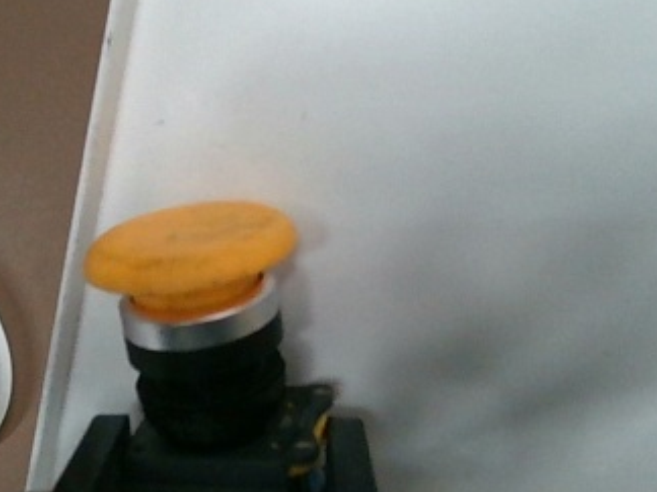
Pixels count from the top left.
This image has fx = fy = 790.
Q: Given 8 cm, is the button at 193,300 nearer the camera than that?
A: no
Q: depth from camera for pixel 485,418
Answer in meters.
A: ~0.21 m
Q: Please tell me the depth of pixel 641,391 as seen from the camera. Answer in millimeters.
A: ~214 mm
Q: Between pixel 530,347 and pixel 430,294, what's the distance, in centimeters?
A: ~3 cm
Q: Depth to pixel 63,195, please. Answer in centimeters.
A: ~40 cm
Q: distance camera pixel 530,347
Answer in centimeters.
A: ~21 cm
